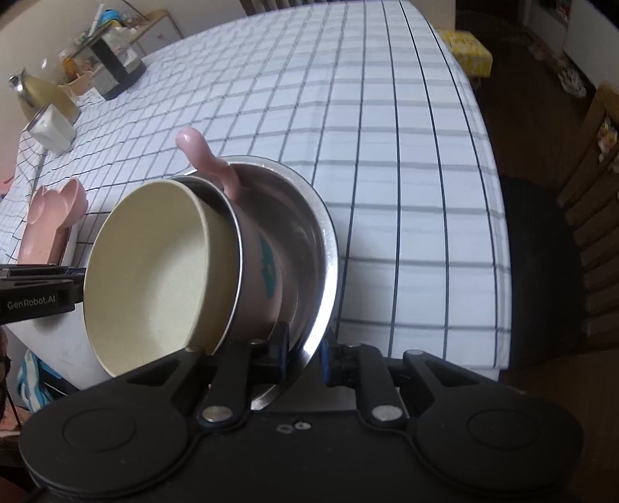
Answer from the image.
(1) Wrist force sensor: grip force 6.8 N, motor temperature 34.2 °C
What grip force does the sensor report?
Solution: 6.8 N
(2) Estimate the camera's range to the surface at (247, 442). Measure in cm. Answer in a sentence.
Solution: As far as I can tell, the surface at (247, 442) is 4.9 cm from the camera.
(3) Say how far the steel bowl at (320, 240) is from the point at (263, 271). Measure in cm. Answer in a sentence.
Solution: The real-world distance between the steel bowl at (320, 240) and the point at (263, 271) is approximately 3.2 cm.
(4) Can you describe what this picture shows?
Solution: A black gripper is at a table with a checked cloth, where a cream bowl and a pink-handled container are nested in a metal bowl, with other kitchen items behind.
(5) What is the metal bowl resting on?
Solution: The table with the checked cloth
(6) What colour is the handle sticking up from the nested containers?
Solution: The handle is pink.
